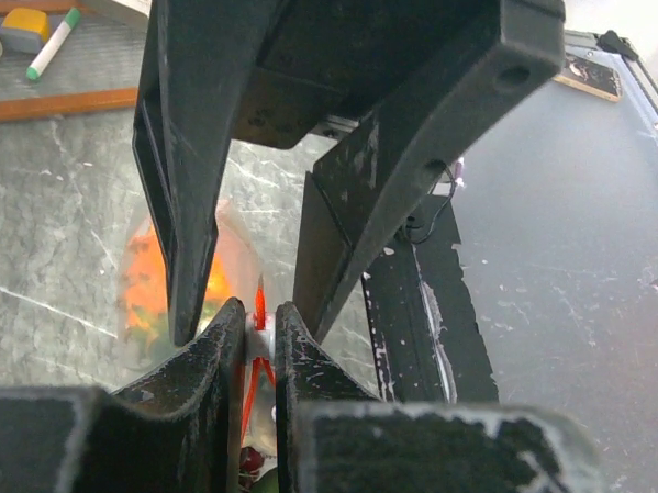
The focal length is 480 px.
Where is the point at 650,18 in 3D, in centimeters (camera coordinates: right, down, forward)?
(60.0, -42.8, 95.2)

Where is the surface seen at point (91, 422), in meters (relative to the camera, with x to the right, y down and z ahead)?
(-0.017, 0.012, 0.032)

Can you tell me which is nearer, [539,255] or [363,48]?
[363,48]

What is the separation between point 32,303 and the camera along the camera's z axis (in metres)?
0.39

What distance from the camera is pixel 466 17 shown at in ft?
0.38

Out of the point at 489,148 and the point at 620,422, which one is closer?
the point at 620,422

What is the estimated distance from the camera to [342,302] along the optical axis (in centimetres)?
16.0

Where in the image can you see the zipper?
(259, 302)

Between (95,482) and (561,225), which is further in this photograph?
(561,225)

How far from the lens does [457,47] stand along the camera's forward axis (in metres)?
0.12

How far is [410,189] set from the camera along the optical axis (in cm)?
14.1

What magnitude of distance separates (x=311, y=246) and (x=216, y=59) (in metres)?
0.09

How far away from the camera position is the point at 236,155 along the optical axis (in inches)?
20.78

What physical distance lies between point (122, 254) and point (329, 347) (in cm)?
21.2

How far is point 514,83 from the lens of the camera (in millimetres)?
118

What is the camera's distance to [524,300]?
0.53m

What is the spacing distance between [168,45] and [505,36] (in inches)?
2.83

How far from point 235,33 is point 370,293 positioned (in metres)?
0.40
